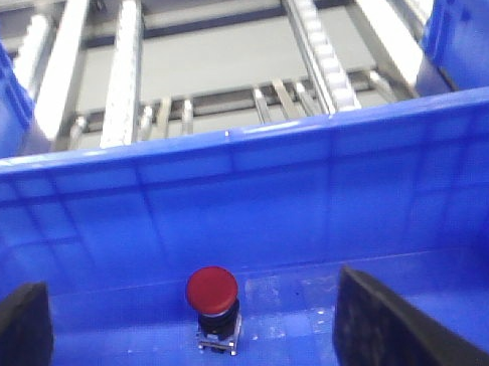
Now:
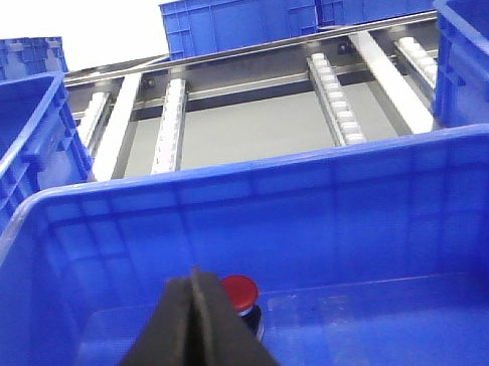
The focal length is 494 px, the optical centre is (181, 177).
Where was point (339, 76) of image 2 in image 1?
[316, 1]
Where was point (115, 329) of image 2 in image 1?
[68, 319]
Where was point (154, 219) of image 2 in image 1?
[110, 200]
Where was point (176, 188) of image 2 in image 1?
[137, 164]
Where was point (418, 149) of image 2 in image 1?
[434, 116]
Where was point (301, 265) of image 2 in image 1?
[284, 245]
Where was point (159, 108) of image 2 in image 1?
[111, 35]
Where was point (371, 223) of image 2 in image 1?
[369, 200]
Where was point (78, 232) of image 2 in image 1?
[16, 216]
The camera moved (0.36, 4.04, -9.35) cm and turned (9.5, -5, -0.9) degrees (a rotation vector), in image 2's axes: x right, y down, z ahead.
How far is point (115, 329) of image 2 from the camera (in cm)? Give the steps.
Same point in image 1: (68, 319)
Lens distortion: small
Corrected for the turn = (68, 319) rotated by (-9.5, 5, 0.9) degrees = (104, 408)
Parallax in y = 408 - 329 = 79 px
Pixels from centre = 408 - 177 = 231 px
Depth = (focal length × move down - pixels from centre × move ahead) / parallax = (494 × 4.04 - 231 × (-9.35)) / 79 = (1995.76 - (-2159.85)) / 79 = 4155.61 / 79 = 52.6 cm
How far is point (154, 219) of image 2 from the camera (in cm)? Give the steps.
Same point in image 1: (110, 200)
Lens distortion: small
Corrected for the turn = (110, 200) rotated by (-9.5, 5, 0.9) degrees = (152, 282)
Parallax in y = 282 - 219 = 63 px
Pixels from centre = 282 - 177 = 105 px
Depth = (focal length × move down - pixels from centre × move ahead) / parallax = (494 × 4.04 - 105 × (-9.35)) / 63 = (1995.76 - (-981.75)) / 63 = 2977.51 / 63 = 47.3 cm
